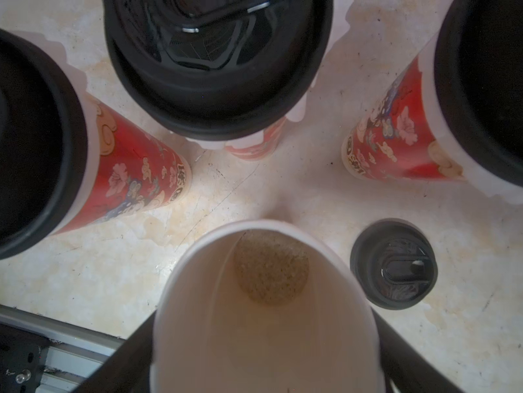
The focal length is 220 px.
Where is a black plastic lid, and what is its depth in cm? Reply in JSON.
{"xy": [217, 68], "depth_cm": 7.4}
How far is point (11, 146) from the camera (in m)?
0.075
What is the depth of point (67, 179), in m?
0.090
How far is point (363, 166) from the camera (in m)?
0.205
